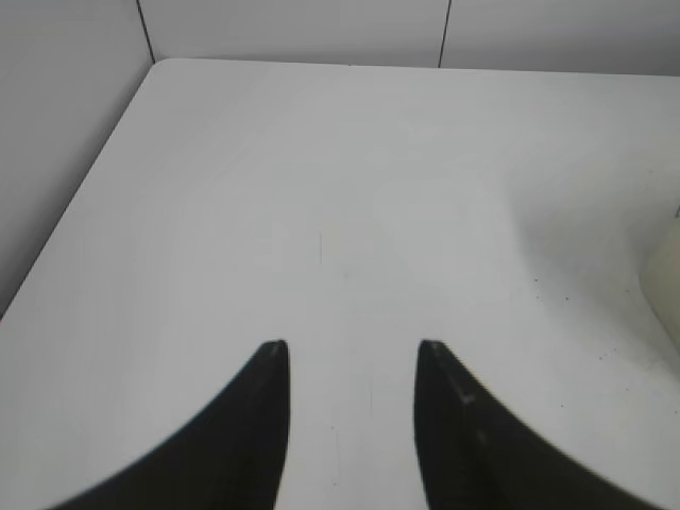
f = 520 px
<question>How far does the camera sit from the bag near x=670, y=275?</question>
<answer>15.9 inches.</answer>
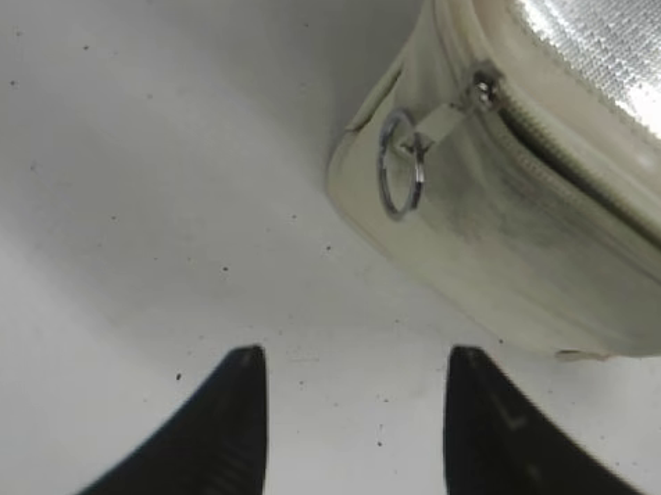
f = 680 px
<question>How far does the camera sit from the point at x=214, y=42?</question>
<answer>11.4 inches.</answer>
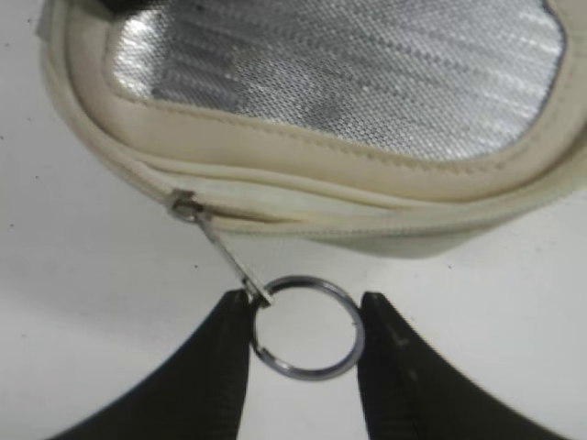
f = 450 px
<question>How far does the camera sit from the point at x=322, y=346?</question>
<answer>9.3 inches.</answer>
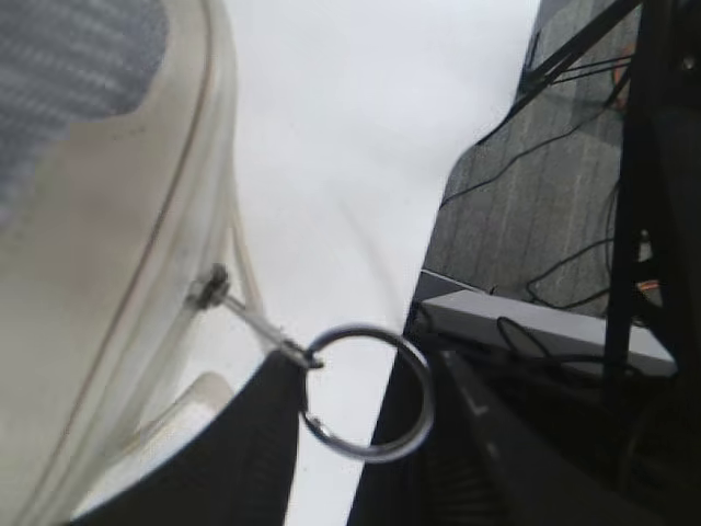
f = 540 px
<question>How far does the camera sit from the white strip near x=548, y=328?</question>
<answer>24.1 inches.</answer>
